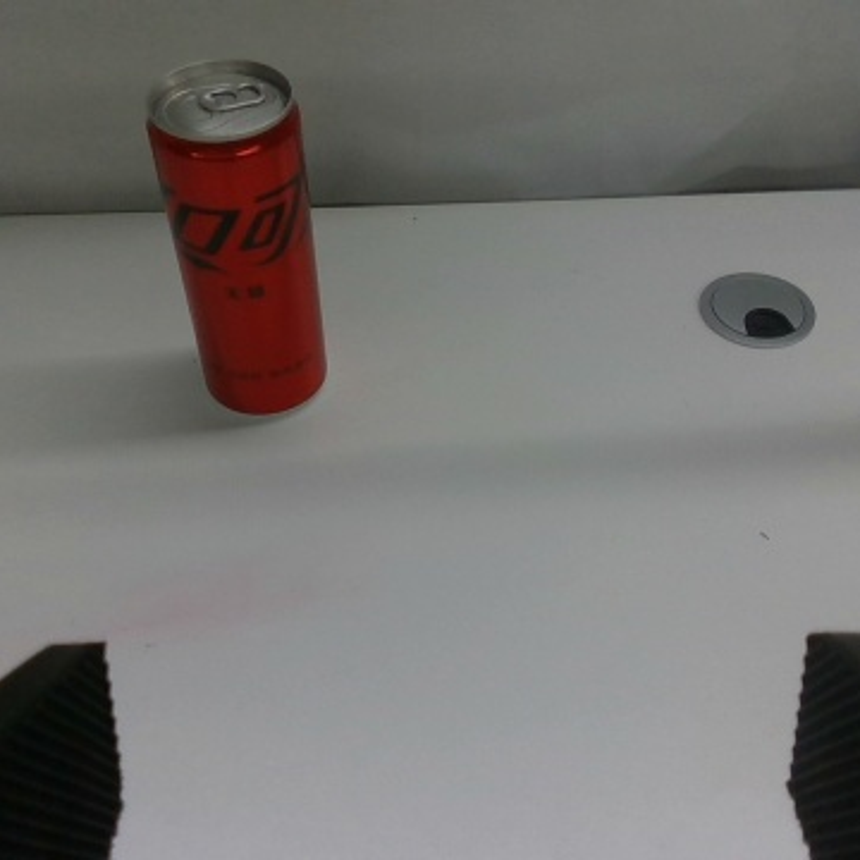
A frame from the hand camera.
Is the small round grey grommet located at 756,306's width under 8 centimeters? Write 1 for yes and 0 for no.
1
How far should the jaws open to grab the red can? Use cm. Just the number.
5.4
Tell me how long the red can is, end to end. Use cm. Just the number.
15.1
Depth-wise, which is further back, the red can or the small round grey grommet located at 756,306?
small round grey grommet
